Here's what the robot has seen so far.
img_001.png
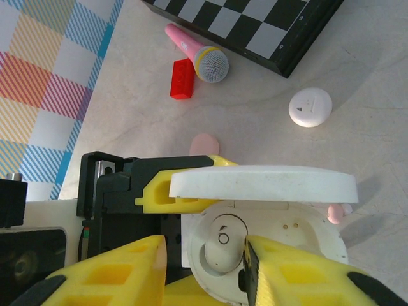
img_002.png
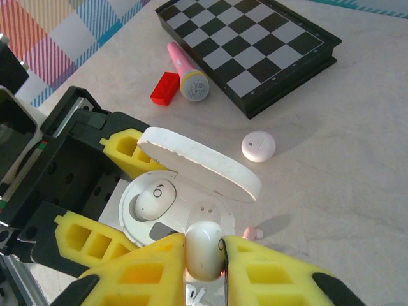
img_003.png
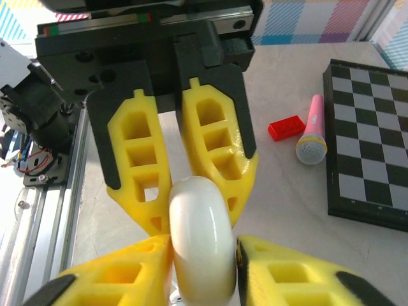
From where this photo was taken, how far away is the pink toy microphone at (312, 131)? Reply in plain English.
Estimated at 45.2 cm.
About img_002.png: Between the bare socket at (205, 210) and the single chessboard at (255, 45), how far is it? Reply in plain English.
Around 38.4 cm, point to point.
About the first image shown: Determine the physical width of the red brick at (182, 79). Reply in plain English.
It's about 3.9 cm across.
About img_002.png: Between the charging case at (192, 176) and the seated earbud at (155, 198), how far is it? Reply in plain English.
roughly 2.1 cm
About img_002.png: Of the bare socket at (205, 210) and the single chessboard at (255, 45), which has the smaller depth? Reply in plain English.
The bare socket, it seems.
